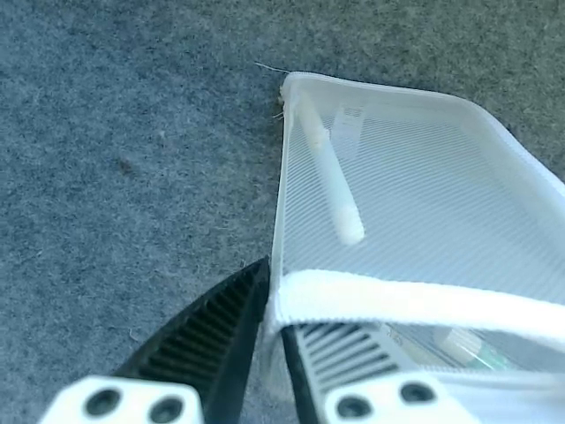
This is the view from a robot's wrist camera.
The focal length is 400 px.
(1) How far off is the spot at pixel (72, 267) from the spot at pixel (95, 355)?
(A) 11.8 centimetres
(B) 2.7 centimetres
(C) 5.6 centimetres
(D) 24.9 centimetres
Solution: C
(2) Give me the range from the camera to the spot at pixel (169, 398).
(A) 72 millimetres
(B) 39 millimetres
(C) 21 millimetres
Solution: A
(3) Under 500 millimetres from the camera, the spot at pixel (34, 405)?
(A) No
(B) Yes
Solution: B
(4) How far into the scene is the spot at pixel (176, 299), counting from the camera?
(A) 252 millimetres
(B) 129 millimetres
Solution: A
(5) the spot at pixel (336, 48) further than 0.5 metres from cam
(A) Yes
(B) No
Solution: B
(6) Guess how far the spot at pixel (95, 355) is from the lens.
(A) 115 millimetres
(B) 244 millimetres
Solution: B
